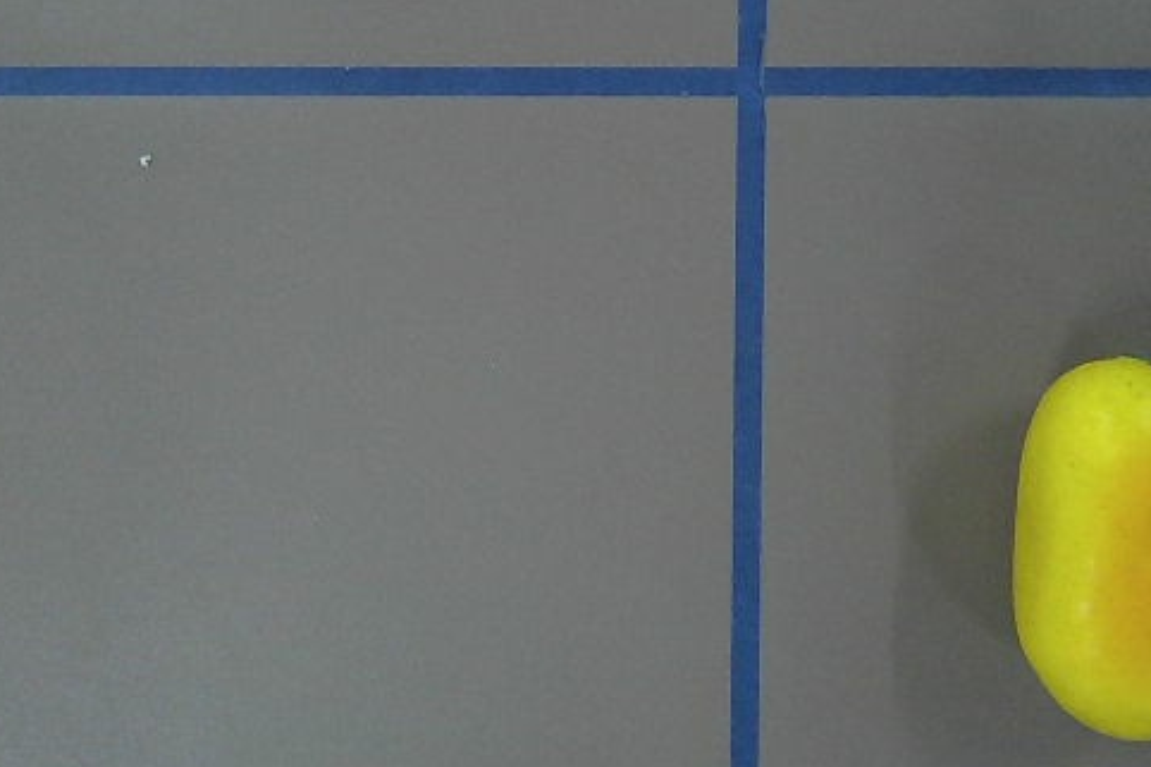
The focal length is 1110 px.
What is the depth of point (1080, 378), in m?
0.348
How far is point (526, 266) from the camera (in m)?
0.377
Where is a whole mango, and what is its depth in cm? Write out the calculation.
Position in the image: (1121, 548)
Opposite edges: (1110, 733), (1135, 359)
Apparent size = √((1135 − 1110)² + (733 − 359)²) = 375 px
Physical size ≈ 11.6 cm
Depth = focal length × physical size / apparent size = 1110 × 11.6 / 375 = 34.3 cm
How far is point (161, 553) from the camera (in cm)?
38.1
